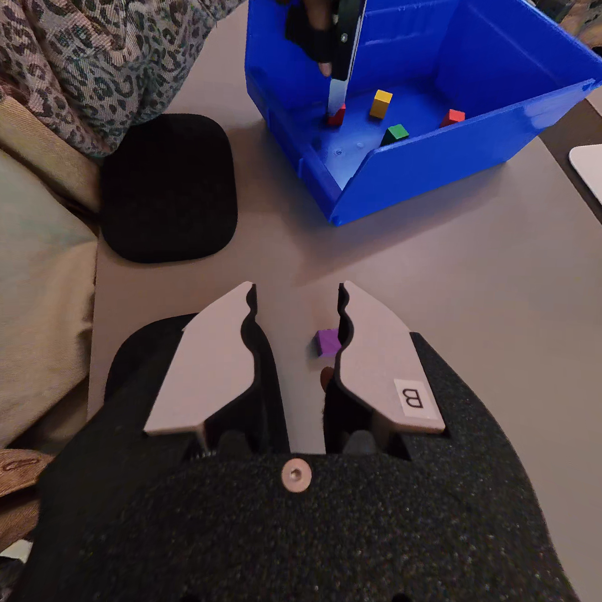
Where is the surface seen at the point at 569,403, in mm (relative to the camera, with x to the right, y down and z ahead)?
(242, 92, 228)

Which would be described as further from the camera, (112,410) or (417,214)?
(417,214)

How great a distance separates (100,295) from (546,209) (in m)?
0.50

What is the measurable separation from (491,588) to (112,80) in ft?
1.10

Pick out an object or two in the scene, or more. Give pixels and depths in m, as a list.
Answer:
- purple cube (327, 342): 0.209 m
- desk (456, 293): 0.258 m

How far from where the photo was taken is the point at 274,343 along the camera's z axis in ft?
0.74

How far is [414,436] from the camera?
62 mm

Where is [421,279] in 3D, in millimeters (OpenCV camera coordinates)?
(124, -22, 260)

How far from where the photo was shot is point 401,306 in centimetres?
24.7

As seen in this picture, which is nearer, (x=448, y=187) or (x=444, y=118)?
(x=448, y=187)

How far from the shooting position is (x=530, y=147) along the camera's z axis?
1.130ft

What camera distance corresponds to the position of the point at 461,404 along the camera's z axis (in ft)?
0.22

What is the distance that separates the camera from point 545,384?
232 millimetres

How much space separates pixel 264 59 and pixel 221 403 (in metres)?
0.35

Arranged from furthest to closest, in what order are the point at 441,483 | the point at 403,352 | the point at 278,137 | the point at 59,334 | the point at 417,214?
the point at 417,214 > the point at 278,137 > the point at 59,334 > the point at 403,352 > the point at 441,483

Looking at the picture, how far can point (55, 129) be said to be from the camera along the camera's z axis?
211mm

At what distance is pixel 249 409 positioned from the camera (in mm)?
72

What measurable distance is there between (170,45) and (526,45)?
1.207 ft
